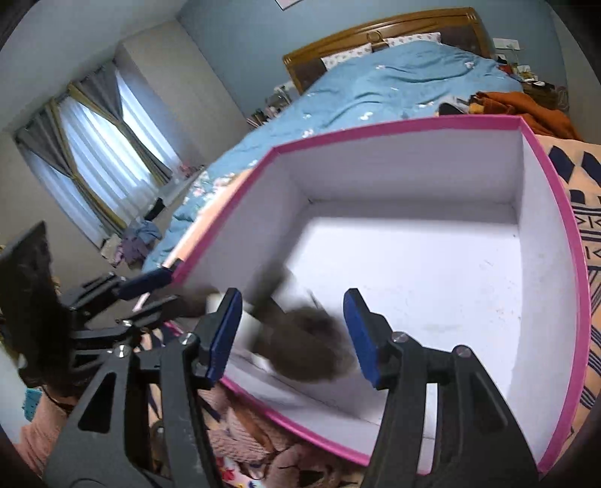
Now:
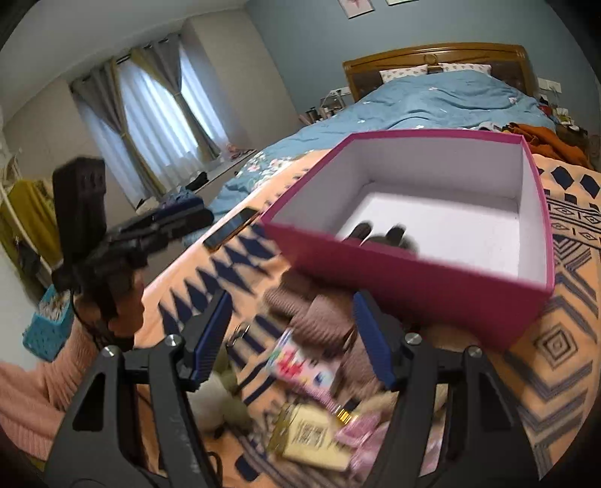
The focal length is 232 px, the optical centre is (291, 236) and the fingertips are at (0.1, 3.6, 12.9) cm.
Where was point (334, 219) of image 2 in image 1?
[268, 263]
